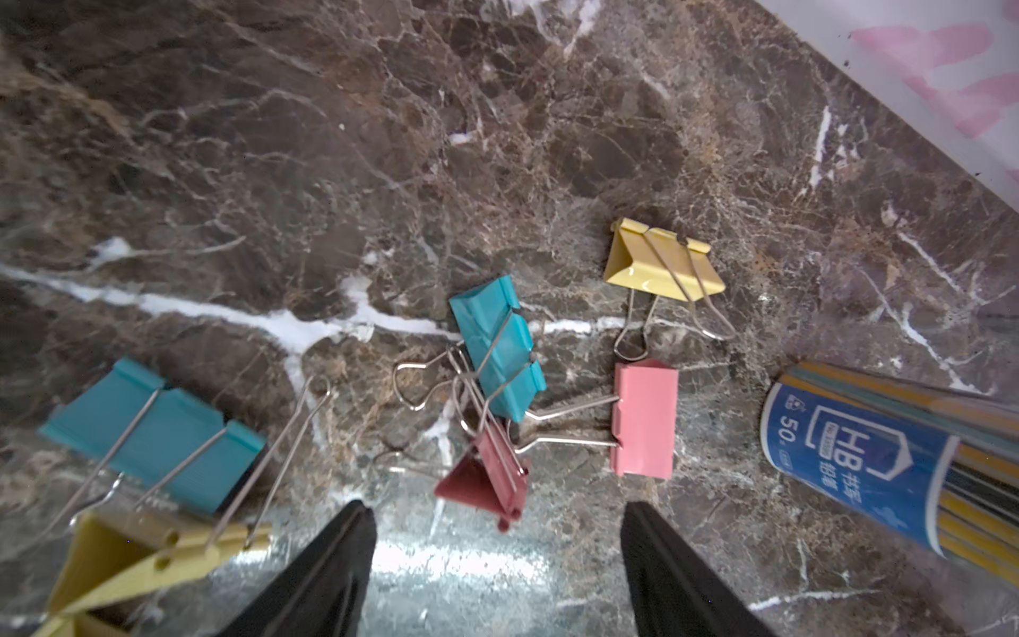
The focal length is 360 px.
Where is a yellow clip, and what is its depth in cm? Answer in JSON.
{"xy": [635, 268], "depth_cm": 14.8}
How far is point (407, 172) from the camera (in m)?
0.14
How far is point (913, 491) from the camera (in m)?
0.14
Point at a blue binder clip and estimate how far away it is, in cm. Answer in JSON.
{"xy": [164, 434], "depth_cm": 11.5}
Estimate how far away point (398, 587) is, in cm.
15.8
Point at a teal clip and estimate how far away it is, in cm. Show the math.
Location: (486, 308)
Edges: (478, 287), (525, 413)
Span in the image = √((525 − 478)² + (413 − 287)²) = 134 px
Physical span ≈ 5.1 cm
Distance from the camera = focal length × physical span / span in the image = 360 × 5.1 / 134 = 13.7 cm
